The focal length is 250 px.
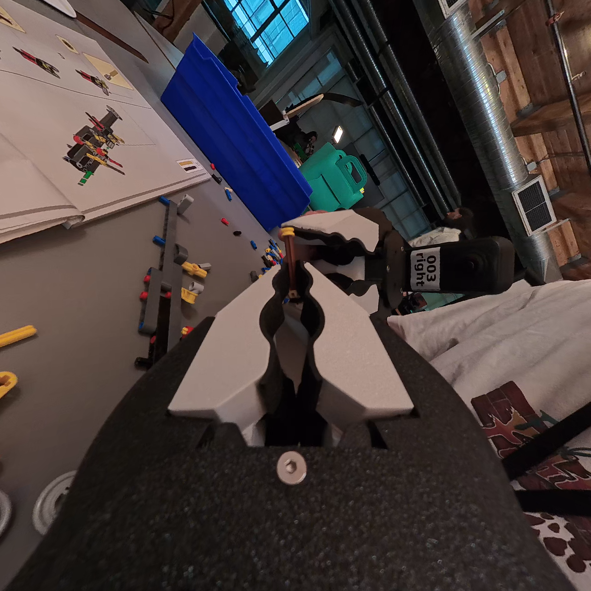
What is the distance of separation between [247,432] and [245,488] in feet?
0.08

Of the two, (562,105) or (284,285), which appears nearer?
(284,285)

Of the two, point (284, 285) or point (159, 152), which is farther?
point (159, 152)

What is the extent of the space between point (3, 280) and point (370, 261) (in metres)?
0.23

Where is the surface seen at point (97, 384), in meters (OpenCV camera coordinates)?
(-0.098, 0.044, 0.123)

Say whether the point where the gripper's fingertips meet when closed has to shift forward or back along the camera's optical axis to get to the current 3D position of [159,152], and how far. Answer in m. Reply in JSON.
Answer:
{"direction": "forward", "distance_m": 0.140}

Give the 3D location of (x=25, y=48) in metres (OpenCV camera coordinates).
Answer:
(-0.220, -0.202, 0.202)

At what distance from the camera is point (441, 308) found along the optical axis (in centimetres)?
43.4

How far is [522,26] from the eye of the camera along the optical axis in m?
2.72

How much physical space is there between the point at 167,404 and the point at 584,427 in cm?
34.1

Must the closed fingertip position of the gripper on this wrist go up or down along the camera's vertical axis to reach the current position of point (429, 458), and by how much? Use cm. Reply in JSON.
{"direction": "down", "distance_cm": 5.0}

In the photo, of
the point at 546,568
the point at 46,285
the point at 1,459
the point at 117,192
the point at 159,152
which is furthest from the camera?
the point at 159,152

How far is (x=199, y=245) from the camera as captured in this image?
26.3 centimetres

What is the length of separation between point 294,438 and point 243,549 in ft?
0.60

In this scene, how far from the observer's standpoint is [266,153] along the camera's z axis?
1.329 feet

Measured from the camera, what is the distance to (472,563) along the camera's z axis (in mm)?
39

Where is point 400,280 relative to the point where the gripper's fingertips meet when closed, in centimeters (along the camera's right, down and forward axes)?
(10.2, 0.0, 8.8)

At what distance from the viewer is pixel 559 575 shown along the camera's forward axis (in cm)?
4.1

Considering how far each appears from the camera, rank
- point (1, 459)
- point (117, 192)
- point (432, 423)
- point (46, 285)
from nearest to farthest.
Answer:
point (432, 423) < point (1, 459) < point (46, 285) < point (117, 192)

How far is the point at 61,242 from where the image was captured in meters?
0.14

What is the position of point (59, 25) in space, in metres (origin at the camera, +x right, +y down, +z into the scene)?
(-0.250, -0.286, 0.263)

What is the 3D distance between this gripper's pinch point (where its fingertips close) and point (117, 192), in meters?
0.17

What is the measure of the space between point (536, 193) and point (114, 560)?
14.521 feet

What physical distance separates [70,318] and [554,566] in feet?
0.61

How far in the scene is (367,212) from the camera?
19.1 cm

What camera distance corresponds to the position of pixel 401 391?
0.226 ft
